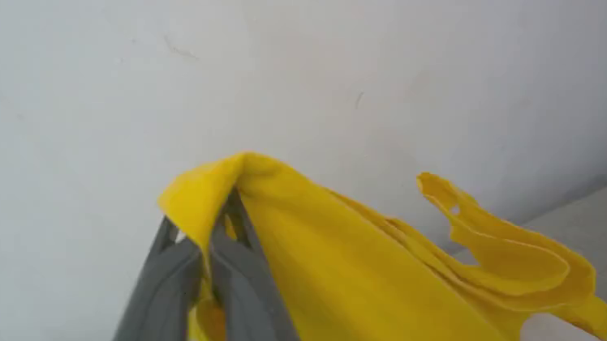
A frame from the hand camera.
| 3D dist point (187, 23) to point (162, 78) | 4 cm |
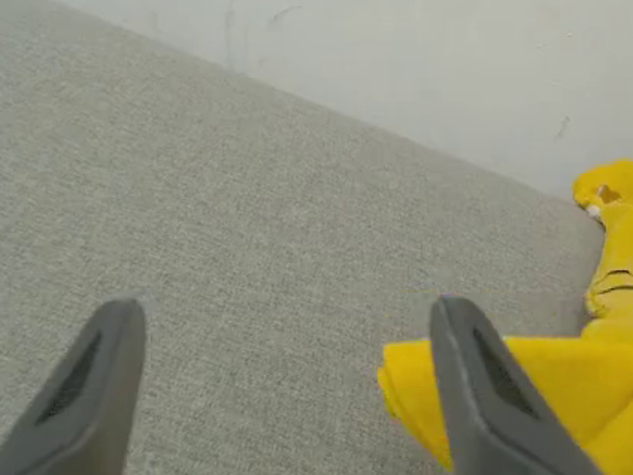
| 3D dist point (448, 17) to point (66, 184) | 33 cm |
